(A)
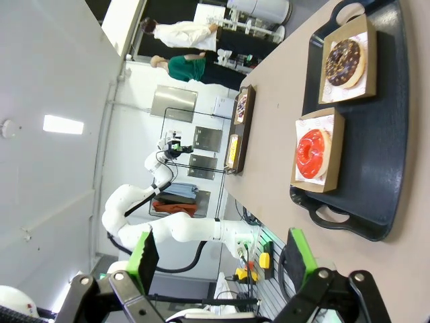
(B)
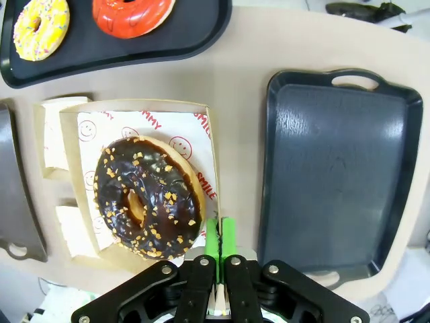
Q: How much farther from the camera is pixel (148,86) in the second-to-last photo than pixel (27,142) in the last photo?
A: 376 centimetres
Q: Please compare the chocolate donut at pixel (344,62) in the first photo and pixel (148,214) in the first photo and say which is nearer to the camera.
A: The chocolate donut at pixel (344,62) in the first photo
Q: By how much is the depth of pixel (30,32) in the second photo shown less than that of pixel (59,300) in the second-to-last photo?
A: 224 centimetres
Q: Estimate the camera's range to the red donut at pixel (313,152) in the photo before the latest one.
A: 41 centimetres
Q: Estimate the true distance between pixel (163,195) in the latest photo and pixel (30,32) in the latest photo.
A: 40 centimetres
